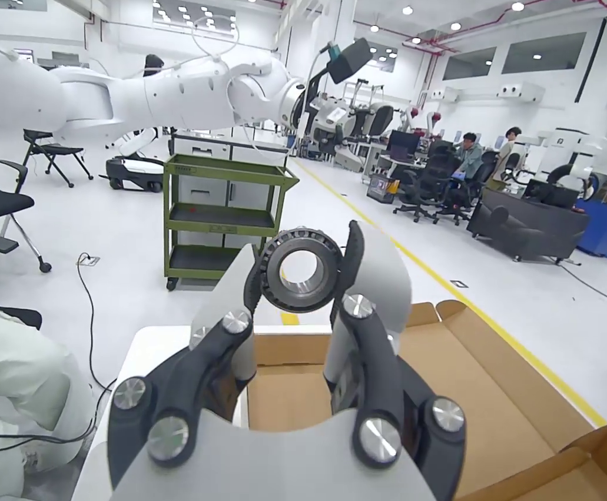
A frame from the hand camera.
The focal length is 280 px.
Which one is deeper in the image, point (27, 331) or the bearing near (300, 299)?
Point (27, 331).

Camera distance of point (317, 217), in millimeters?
3036 mm.

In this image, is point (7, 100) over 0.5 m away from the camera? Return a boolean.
False

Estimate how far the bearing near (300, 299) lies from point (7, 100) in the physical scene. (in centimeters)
43.5 cm.

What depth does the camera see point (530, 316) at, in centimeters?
202.5 cm.

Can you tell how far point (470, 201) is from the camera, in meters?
3.534 m.

